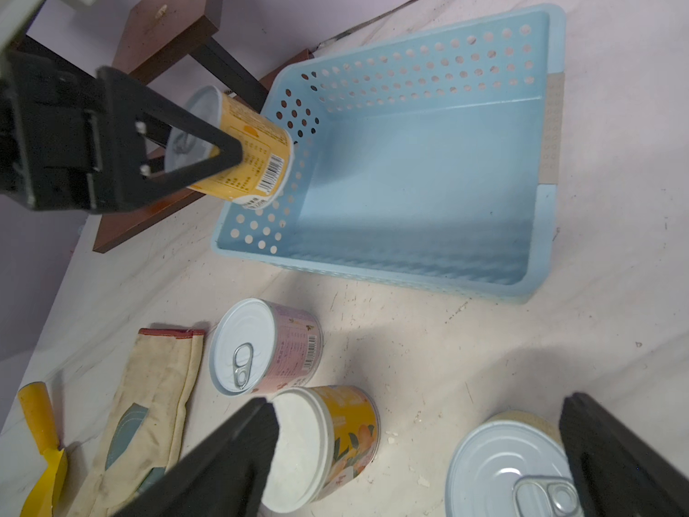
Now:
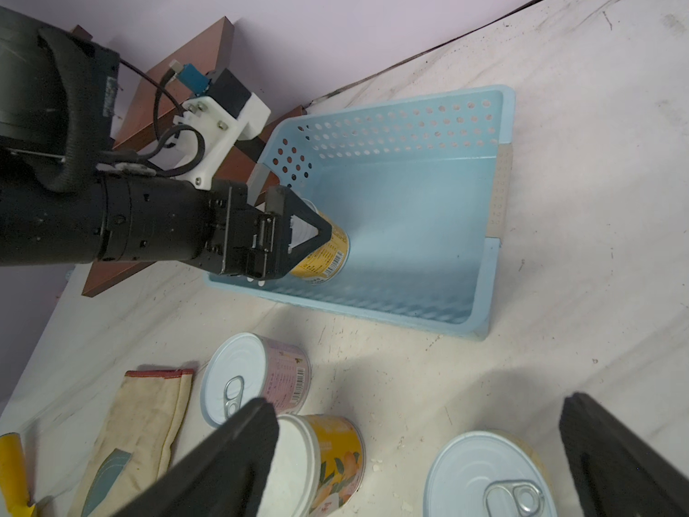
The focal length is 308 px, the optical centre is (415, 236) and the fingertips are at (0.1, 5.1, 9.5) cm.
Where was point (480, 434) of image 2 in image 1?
[509, 423]
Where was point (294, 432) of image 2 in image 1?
[305, 406]
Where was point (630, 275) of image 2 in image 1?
[687, 249]
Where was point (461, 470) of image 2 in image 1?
[488, 460]
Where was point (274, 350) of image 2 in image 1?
[284, 318]
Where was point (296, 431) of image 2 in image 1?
[306, 405]
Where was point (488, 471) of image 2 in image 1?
[519, 463]
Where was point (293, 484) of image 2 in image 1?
[305, 461]
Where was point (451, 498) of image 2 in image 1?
[476, 489]
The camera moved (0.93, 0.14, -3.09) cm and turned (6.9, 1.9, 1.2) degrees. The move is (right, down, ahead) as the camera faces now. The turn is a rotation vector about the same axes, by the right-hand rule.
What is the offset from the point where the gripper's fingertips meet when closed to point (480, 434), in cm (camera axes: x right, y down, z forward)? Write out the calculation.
Match in image 1: (509, 423)
Lens distortion: small
Without the rotation = (509, 423) rotated by (-6.9, -1.9, -1.2) degrees = (510, 474)
Parallax in y = 474 - 434 = 40 px
Pixels from centre = 474 - 236 = 238 px
Depth = (focal length * move down - pixels from centre * move ahead) / parallax = (308 * 0.14 - 238 * (-3.09)) / 40 = (43.12 - (-735.42)) / 40 = 778.54 / 40 = 19.5 cm
Right of the camera: about 4.1 cm
Down from the camera: about 11.7 cm
From the fingertips = (right, down, depth) - fingertips = (4.1, 11.7, 19.5) - (0.1, 5.1, 9.5) = (4.0, 6.6, 10.0) cm
Would closing now pinch that exact spot? no
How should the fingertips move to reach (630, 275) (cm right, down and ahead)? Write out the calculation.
Match in image 1: (687, 249)
Lens distortion: small
Without the rotation = (687, 249) rotated by (-6.9, -1.9, -1.2) degrees = (673, 280)
Parallax in x = 673 - 630 = 43 px
Pixels from centre = 673 - 415 = 258 px
Depth = (focal length * move right - pixels from centre * move ahead) / parallax = (308 * 0.93 - 258 * (-3.09)) / 43 = (286.44 - (-797.22)) / 43 = 1083.66 / 43 = 25.2 cm
Right of the camera: about 17.7 cm
Down from the camera: about 2.9 cm
From the fingertips = (right, down, depth) - fingertips = (17.7, 2.9, 25.2) - (0.1, 5.1, 9.5) = (17.6, -2.2, 15.7) cm
Would closing now pinch that exact spot? no
